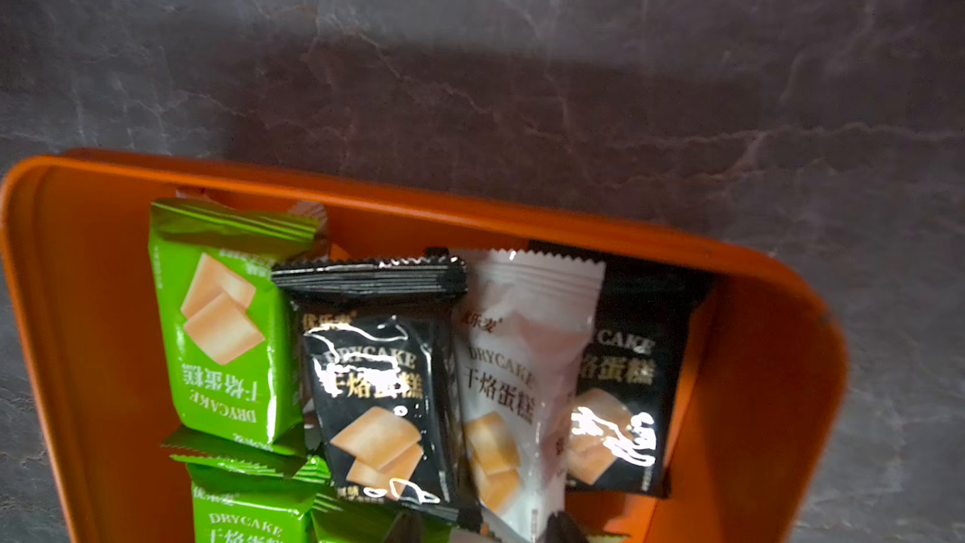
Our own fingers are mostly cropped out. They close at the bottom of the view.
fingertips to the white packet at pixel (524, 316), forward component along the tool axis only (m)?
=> Roughly 0.030 m
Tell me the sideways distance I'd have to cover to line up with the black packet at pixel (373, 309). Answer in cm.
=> Left: 3.1 cm
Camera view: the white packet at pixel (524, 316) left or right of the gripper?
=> Right
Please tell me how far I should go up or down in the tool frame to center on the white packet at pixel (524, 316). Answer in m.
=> Up: 0.043 m
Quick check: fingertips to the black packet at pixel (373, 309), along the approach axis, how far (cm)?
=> Roughly 3.6 cm
